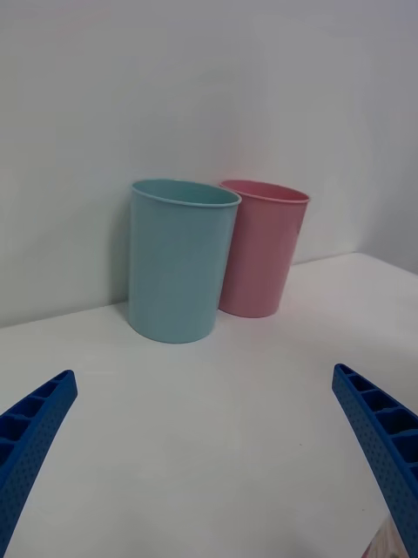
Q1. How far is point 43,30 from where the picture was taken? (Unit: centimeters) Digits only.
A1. 40.0

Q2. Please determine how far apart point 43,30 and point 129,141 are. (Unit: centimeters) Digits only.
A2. 16.1

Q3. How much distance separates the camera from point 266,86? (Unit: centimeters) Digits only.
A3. 61.6

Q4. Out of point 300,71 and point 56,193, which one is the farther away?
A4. point 300,71

